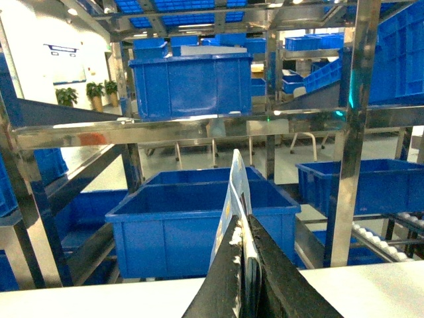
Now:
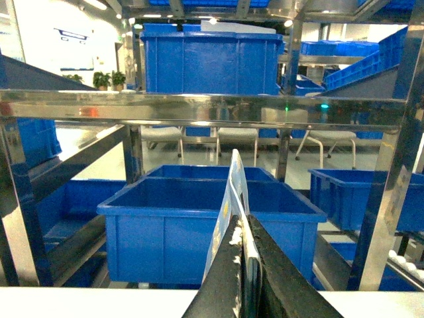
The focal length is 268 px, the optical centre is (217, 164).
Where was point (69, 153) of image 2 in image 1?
[76, 170]
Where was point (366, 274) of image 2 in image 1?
[335, 253]
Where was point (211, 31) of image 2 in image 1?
[189, 55]
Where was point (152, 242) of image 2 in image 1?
[154, 242]
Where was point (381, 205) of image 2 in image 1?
[339, 194]
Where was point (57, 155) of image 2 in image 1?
[66, 173]
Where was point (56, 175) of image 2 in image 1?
[67, 191]
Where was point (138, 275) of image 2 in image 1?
[145, 272]
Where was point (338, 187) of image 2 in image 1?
[320, 179]
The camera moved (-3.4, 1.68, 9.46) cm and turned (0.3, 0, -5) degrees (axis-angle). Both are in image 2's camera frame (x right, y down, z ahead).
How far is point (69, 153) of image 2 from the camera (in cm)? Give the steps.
Match in image 1: (76, 170)
Lens distortion: small
Corrected for the turn = (76, 170) rotated by (-0.3, 0, 5) degrees = (76, 159)
Parallax in x = 76 − 69 = 7 px, too small to triangulate
Estimated depth ≈ 75.3 cm
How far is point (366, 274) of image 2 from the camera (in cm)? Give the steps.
Match in image 1: (335, 253)
Lens distortion: small
Corrected for the turn = (335, 253) rotated by (-0.3, 0, 5) degrees = (327, 265)
Parallax in x = 327 − 366 = -39 px
Pixels from centre = 327 − 217 = 110 px
Depth = (focal length × move right − pixels from centre × move ahead) ÷ parallax = (268 × (-3.4) − 110 × 9.46) ÷ (-39) = (-911.2 − 1040.6) ÷ (-39) = -1951.8 ÷ (-39) = 50.0 cm
